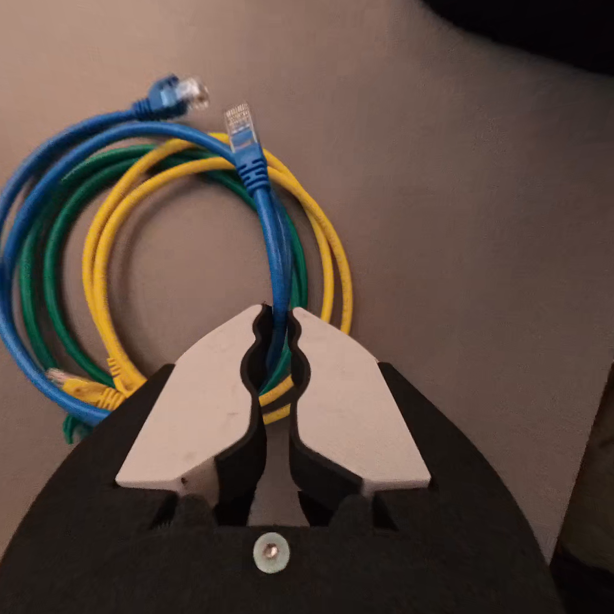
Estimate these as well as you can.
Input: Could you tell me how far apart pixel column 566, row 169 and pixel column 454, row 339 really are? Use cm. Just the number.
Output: 12.7
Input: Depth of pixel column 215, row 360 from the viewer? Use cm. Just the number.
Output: 9.4
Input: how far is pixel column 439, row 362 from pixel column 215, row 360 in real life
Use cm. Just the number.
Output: 16.0
